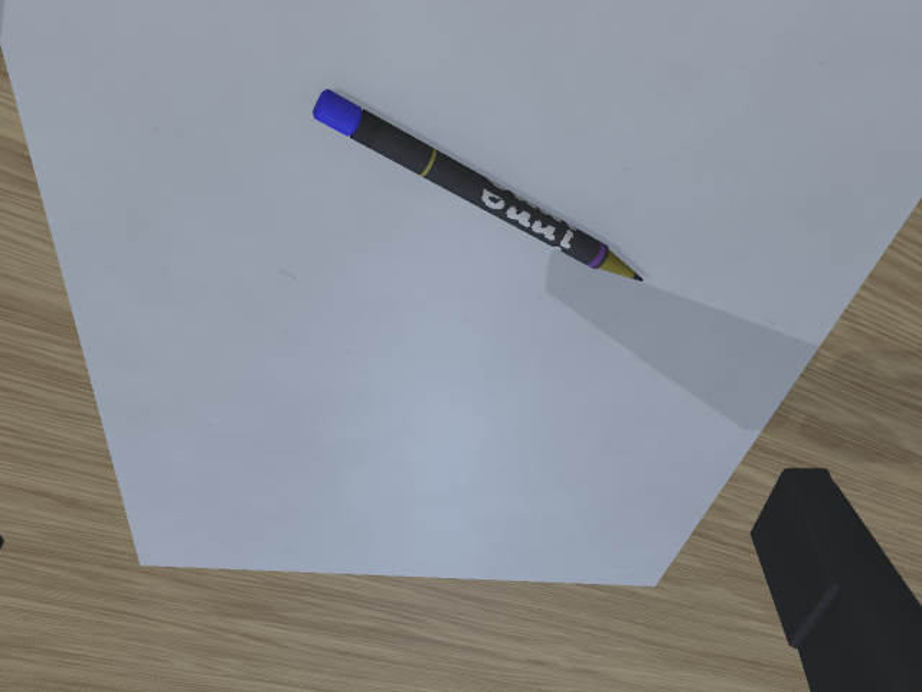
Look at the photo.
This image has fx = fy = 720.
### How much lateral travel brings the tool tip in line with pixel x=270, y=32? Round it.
Best guess: 3 cm to the left.

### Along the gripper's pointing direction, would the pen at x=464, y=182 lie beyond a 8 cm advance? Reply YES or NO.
YES

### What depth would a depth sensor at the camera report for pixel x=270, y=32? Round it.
I'd estimate 18 cm.

